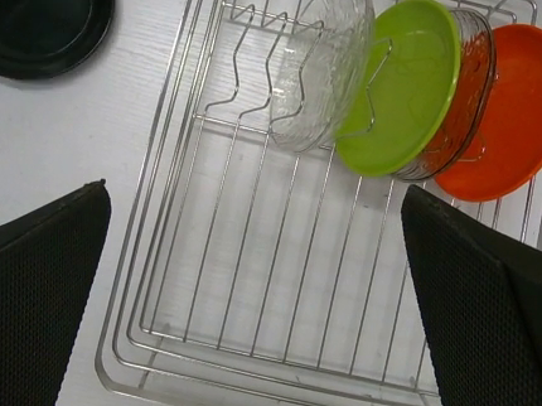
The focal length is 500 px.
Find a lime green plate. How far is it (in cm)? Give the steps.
Pixel: (410, 77)
Opposite edges: (374, 176), (433, 2)
Span in pixels = √((433 − 374)² + (176 − 2)²) = 184 px
Actual span ≈ 14.2 cm
Distance from the camera = focal length × actual span / span in pixels = 500 × 14.2 / 184 = 38.6 cm
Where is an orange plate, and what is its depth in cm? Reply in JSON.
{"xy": [519, 134], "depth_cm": 36.9}
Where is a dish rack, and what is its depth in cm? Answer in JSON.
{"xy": [265, 309], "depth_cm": 45.8}
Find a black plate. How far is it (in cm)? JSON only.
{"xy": [40, 14], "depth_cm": 46.0}
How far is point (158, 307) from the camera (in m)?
0.452
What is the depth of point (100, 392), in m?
0.443
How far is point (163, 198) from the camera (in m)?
0.460
